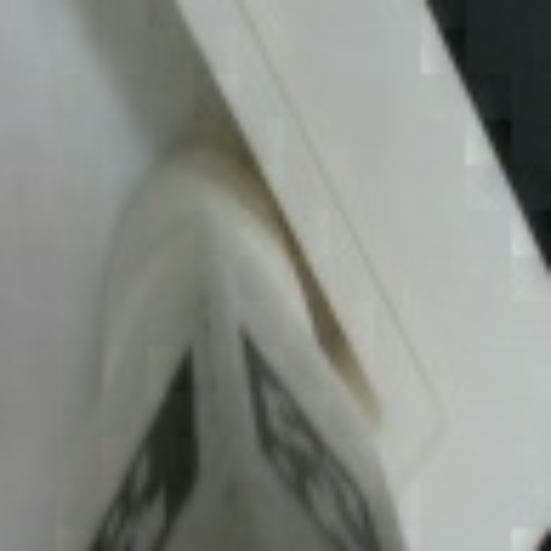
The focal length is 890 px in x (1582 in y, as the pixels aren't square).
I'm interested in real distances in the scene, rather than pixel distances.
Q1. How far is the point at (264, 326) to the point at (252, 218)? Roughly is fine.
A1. 3 centimetres

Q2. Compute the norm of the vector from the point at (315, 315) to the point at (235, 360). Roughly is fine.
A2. 5 centimetres

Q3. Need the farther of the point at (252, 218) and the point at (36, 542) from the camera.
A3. the point at (36, 542)

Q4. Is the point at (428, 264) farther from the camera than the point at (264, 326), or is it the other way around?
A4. the point at (428, 264)

